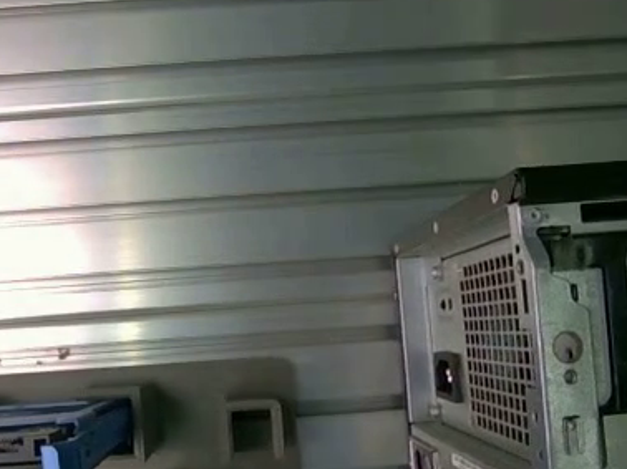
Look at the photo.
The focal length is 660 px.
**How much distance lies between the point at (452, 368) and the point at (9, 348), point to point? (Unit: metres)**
Roughly 0.240 metres.

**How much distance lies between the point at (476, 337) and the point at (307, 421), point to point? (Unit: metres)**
Roughly 0.116 metres.

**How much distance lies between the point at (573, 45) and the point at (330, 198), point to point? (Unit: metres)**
Roughly 0.171 metres.

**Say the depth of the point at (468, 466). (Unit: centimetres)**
It's 26.6 centimetres away.

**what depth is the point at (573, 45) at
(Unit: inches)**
It's 16.3 inches away.

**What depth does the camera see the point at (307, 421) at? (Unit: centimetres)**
I'd say 36.3 centimetres.

